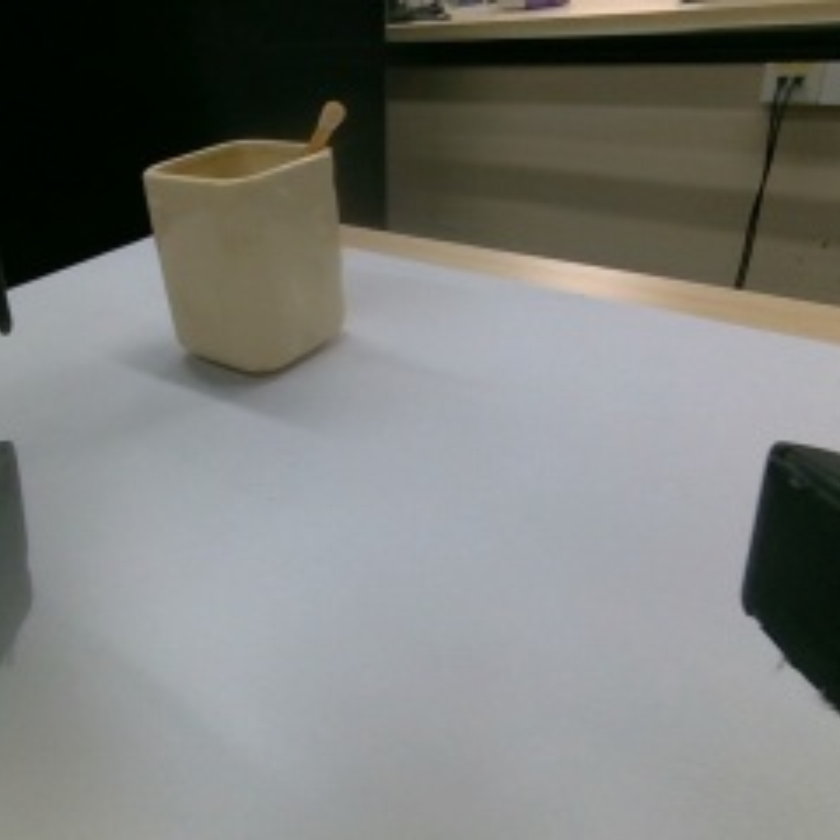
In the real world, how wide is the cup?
98 millimeters
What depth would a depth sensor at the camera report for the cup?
386 millimeters
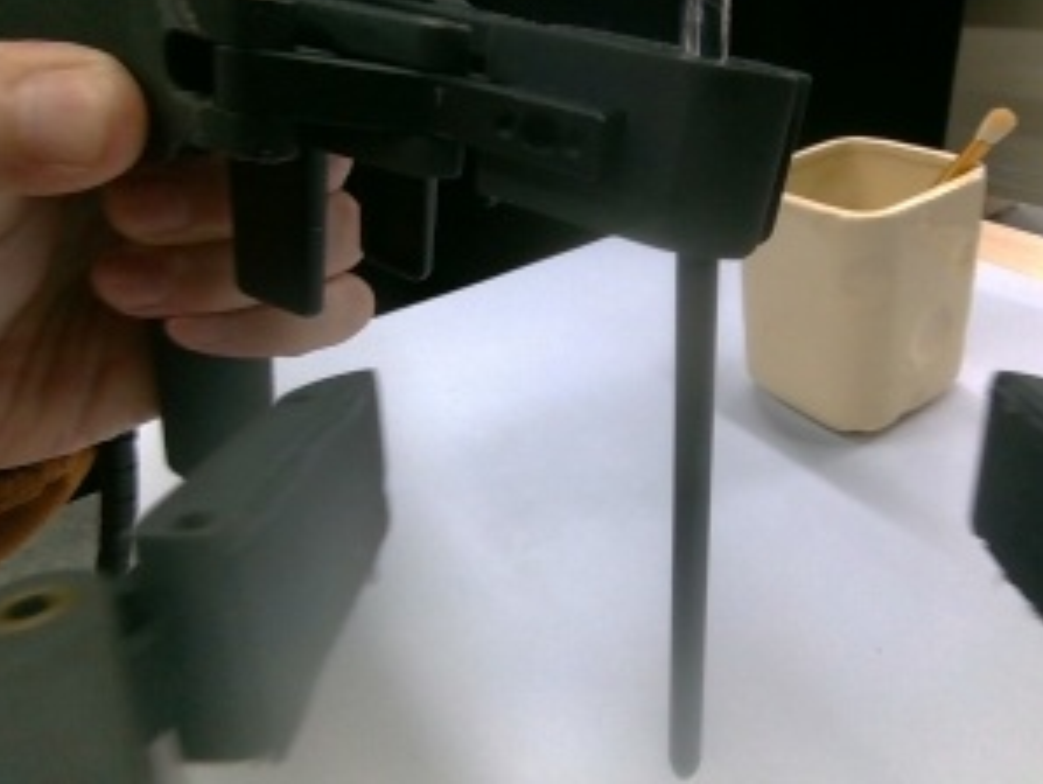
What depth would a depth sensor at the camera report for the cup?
297 millimeters
